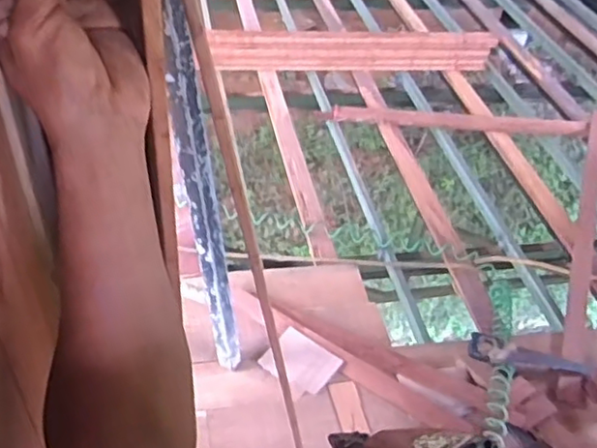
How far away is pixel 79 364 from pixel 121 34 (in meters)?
0.204

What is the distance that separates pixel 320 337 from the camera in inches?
77.73

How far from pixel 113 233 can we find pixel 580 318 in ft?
6.311

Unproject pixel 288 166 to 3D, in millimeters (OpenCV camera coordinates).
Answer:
(-46, -245, 2788)

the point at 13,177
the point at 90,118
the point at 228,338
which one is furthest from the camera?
the point at 228,338

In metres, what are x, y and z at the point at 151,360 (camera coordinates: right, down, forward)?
(-0.090, 0.083, 0.374)

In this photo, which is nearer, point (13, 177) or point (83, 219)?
point (83, 219)

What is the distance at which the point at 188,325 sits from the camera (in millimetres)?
1837

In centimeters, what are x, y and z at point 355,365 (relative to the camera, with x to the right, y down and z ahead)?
(16.8, 42.1, 185.6)

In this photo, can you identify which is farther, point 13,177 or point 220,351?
point 220,351

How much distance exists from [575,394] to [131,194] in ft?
5.823

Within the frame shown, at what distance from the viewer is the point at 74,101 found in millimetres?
358

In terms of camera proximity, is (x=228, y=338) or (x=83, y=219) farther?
(x=228, y=338)

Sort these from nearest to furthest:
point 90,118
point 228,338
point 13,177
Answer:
point 90,118 < point 13,177 < point 228,338

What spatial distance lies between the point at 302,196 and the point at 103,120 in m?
2.207

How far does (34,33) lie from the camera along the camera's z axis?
0.344 m

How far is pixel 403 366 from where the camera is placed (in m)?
1.835

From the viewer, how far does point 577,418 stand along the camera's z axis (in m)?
1.801

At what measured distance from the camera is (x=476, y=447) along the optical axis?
1.437 feet

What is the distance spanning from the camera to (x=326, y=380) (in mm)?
1839

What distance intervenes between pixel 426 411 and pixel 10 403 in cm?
156.7

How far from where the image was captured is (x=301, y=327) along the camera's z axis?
201.8 cm

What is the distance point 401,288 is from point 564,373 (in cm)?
59.1
